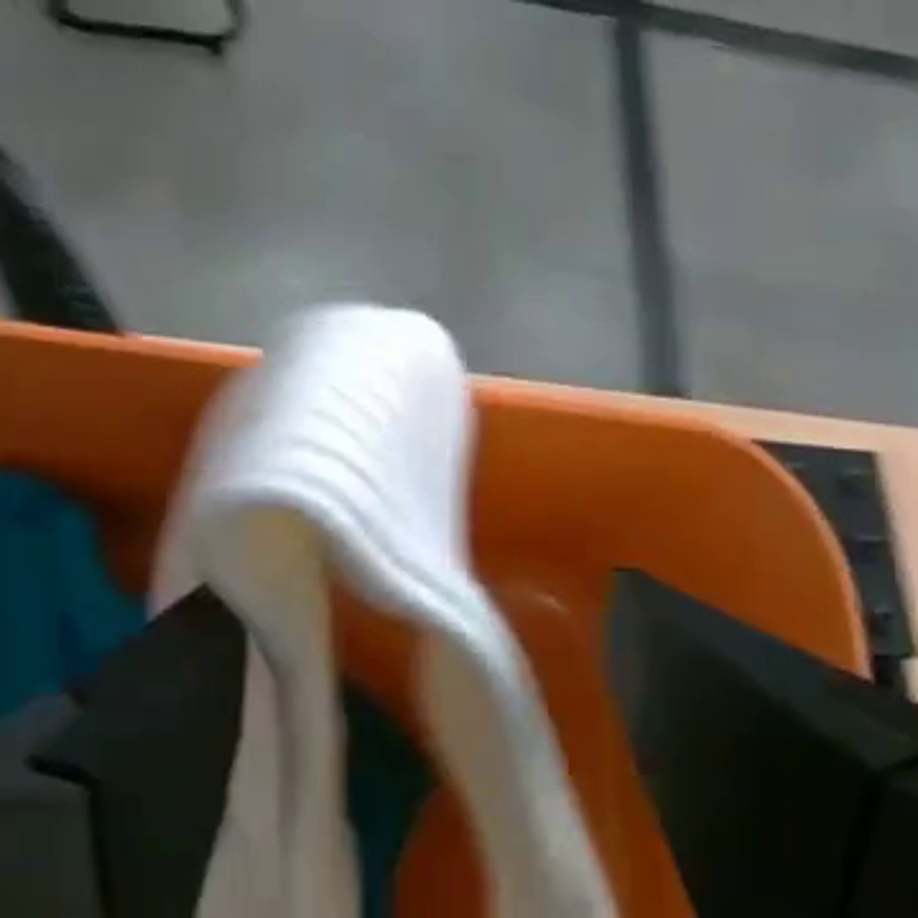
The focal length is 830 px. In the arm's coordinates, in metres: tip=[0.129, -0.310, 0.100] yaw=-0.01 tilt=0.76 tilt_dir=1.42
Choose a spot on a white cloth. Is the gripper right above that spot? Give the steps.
White cloth: pixel (330, 549)
Where the gripper would land: (440, 599)
Gap right in the picture: about -0.015 m
Gap up in the picture: about 0.005 m
Picture right, in the arm's axes = (cos(yaw), sin(yaw)) = (cos(-0.01), sin(-0.01)) = (1.000, -0.010)
Picture up, in the arm's axes = (-sin(yaw), cos(yaw)) = (0.010, 1.000)
Move = gap right * picture right + gap up * picture up = -0.015 * (1.000, -0.010) + 0.005 * (0.010, 1.000) = (-0.015, 0.005) m
New position = tip + move = (0.129, -0.310) + (-0.015, 0.005) = (0.114, -0.305) m
Distance to move = sqrt((-0.015)^2 + 0.005^2) = 0.016 m
Lined up (within 0.02 m)? 0.016 < 0.02, so yes
